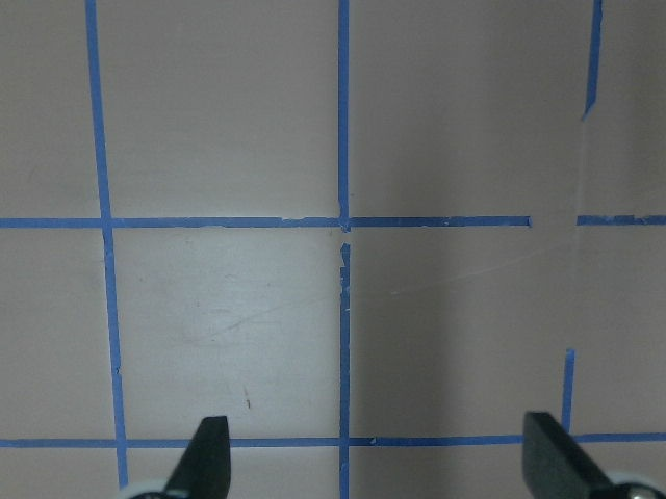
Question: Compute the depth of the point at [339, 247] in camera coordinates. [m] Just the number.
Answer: 0.491

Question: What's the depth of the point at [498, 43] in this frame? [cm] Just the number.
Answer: 46.4

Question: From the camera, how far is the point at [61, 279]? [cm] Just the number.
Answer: 49.2

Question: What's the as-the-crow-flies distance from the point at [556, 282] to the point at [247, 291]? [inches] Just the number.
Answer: 12.6

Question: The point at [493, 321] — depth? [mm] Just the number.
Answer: 505

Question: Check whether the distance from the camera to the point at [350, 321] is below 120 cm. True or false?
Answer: True.

